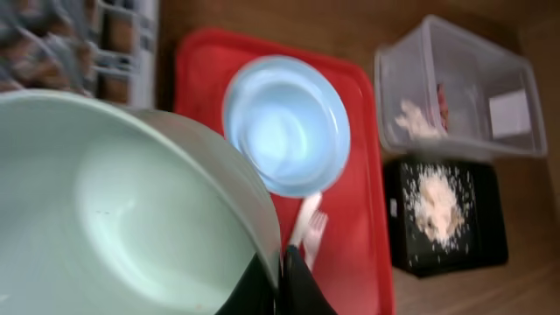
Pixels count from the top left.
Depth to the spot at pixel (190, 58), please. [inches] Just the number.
13.4

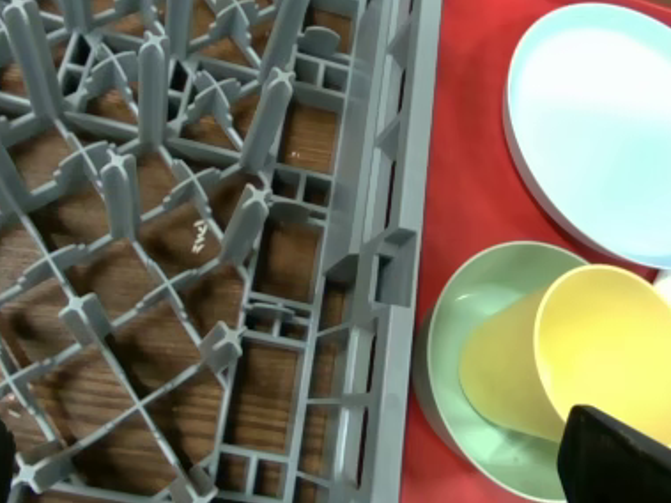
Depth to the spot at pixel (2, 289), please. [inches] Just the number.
10.1

